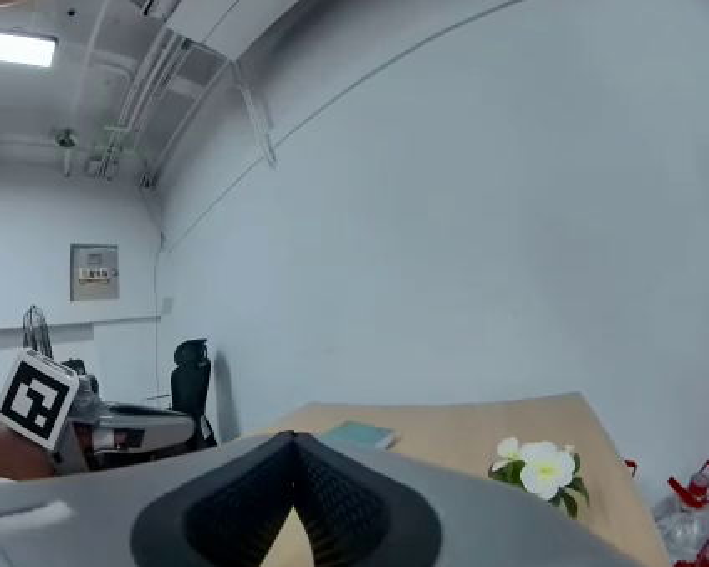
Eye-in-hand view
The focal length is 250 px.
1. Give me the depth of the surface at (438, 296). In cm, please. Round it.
86 cm
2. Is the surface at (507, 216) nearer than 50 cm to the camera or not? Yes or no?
no
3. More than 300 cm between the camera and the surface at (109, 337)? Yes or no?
no
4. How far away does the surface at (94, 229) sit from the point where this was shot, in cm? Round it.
158 cm
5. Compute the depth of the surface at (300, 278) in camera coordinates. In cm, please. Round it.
117 cm
